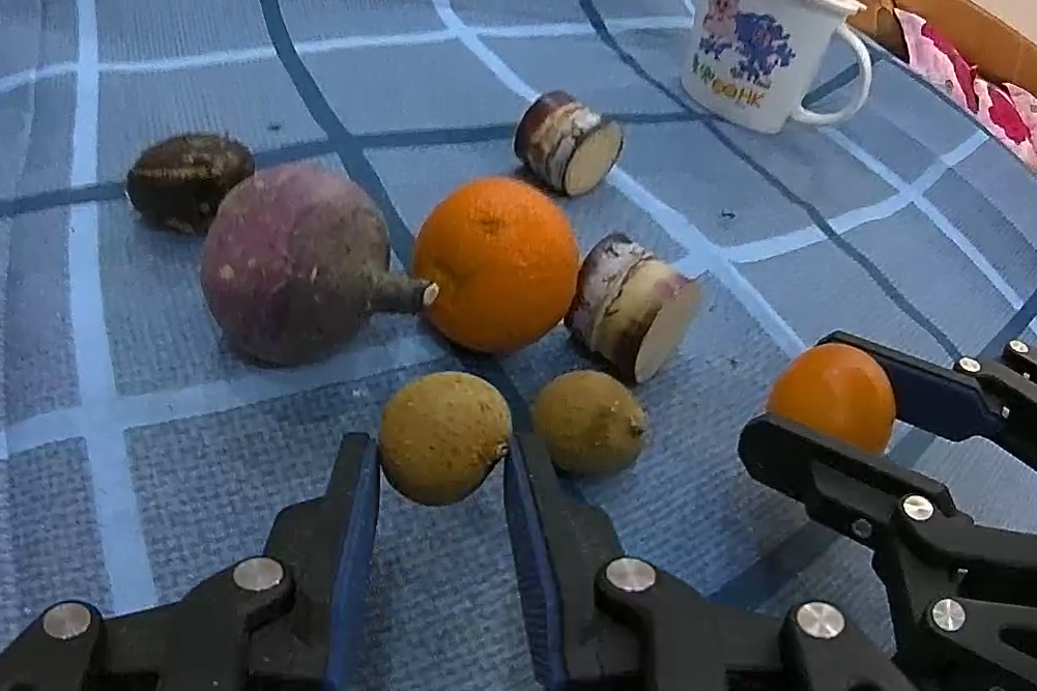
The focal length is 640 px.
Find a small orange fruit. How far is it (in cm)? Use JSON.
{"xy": [834, 386], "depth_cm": 13.1}
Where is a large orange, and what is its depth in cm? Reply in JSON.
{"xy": [500, 251], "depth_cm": 16.1}
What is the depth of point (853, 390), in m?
0.129
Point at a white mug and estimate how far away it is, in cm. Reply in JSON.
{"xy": [766, 22], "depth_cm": 29.2}
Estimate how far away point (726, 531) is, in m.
0.149
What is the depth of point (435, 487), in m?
0.115
